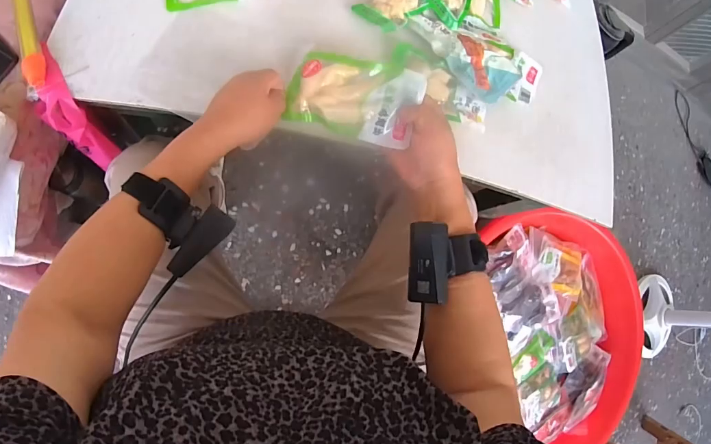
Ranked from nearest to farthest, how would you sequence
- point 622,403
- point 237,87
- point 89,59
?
point 237,87, point 89,59, point 622,403

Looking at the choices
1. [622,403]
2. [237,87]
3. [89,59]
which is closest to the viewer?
[237,87]

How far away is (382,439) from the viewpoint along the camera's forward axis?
0.687 ft

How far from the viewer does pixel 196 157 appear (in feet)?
1.073

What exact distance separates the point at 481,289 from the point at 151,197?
0.300 metres

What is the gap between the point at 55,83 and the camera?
15.49 inches

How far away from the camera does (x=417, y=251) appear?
0.359 m

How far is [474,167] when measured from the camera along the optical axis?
487 millimetres

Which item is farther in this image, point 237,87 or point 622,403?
point 622,403

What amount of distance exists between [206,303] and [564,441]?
3.037 ft

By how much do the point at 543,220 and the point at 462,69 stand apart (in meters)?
0.558

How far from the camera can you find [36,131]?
47.4cm

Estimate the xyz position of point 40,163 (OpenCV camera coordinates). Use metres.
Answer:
(-0.467, -0.102, 0.499)

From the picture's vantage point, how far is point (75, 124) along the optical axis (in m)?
0.396

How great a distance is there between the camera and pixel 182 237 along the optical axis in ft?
1.092

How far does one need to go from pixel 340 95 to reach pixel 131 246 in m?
0.248

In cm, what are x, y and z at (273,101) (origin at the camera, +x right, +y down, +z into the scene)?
(-7.4, -11.5, 38.1)

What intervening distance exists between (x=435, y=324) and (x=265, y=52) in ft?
1.128

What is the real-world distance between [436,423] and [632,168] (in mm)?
1341

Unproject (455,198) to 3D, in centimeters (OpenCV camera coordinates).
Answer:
(9.5, -2.3, 39.0)

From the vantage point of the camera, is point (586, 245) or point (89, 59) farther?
point (586, 245)

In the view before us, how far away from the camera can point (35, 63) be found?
372 mm

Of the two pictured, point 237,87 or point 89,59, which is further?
point 89,59
